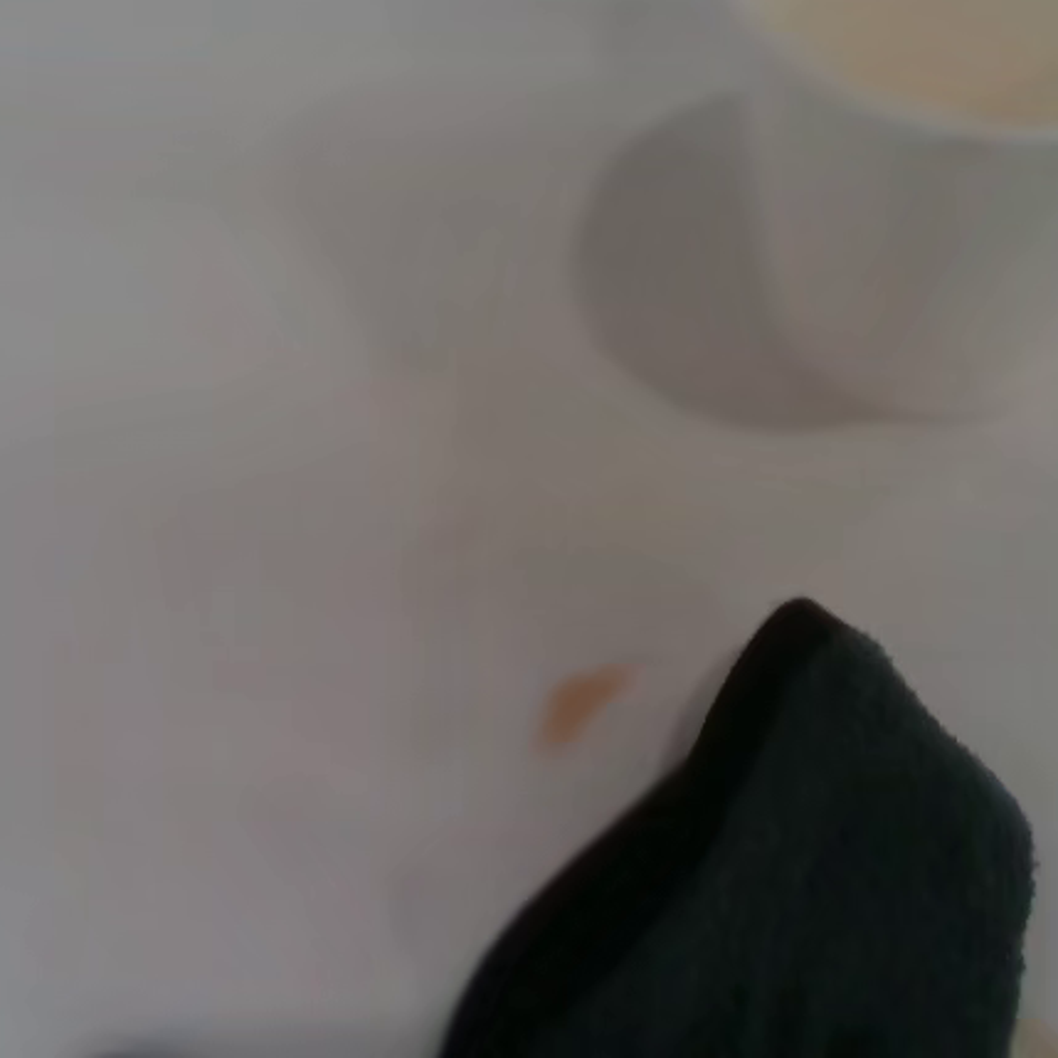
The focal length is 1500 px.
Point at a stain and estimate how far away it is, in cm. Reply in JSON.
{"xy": [583, 701], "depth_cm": 22.9}
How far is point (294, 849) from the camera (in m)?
0.222
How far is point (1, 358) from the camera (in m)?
0.267
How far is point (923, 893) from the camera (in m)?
0.206
